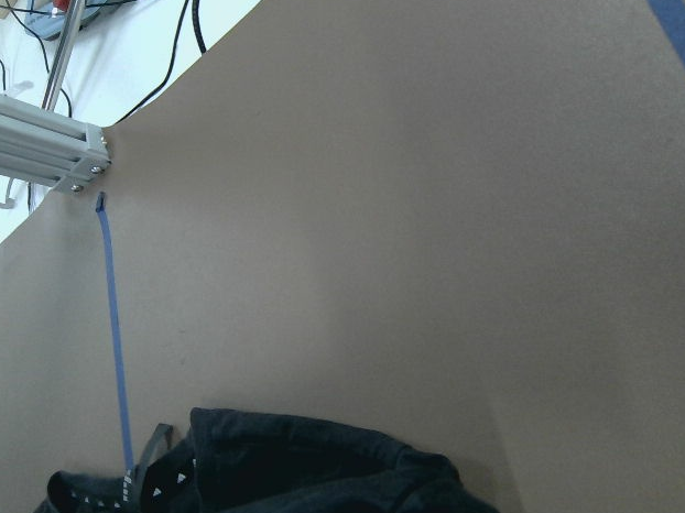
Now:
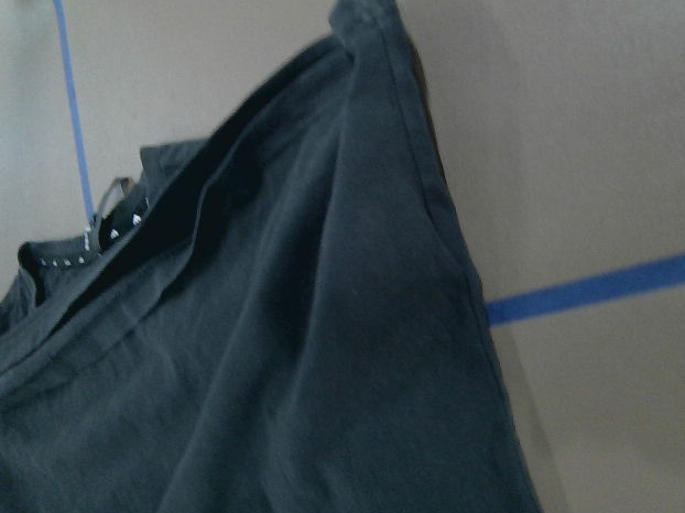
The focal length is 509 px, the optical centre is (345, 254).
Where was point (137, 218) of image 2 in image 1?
[181, 477]
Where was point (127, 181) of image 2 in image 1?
[171, 430]
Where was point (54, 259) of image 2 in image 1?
[87, 495]
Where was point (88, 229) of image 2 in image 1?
[128, 480]
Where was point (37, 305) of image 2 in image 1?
out of view
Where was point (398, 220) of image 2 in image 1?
out of view
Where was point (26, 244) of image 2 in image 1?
[58, 474]
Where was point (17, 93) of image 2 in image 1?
[55, 308]
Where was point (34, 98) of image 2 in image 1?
[73, 319]
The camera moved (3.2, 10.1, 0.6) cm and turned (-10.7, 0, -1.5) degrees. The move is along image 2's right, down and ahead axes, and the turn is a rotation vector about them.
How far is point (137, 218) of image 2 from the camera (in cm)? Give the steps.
In image 1: (181, 477)
Lens distortion: small
Corrected for the turn = (181, 477) rotated by (10.7, 0, 1.5) degrees = (187, 367)
Shift in y = 367 - 218 = 149 px
Pixels from centre = 367 - 254 = 113 px
Depth = (focal length * move down - pixels from centre * move ahead) / shift = (509 * 10.1 - 113 * 0.6) / 149 = (5140.9 - 67.8) / 149 = 5073.1 / 149 = 34.0 cm
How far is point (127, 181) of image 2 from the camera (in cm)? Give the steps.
In image 1: (171, 430)
Lens distortion: small
Corrected for the turn = (171, 430) rotated by (10.7, 0, 1.5) degrees = (176, 325)
Shift in y = 325 - 181 = 144 px
Pixels from centre = 325 - 254 = 71 px
Depth = (focal length * move down - pixels from centre * move ahead) / shift = (509 * 10.1 - 71 * 0.6) / 144 = (5140.9 - 42.6) / 144 = 5098.3 / 144 = 35.4 cm
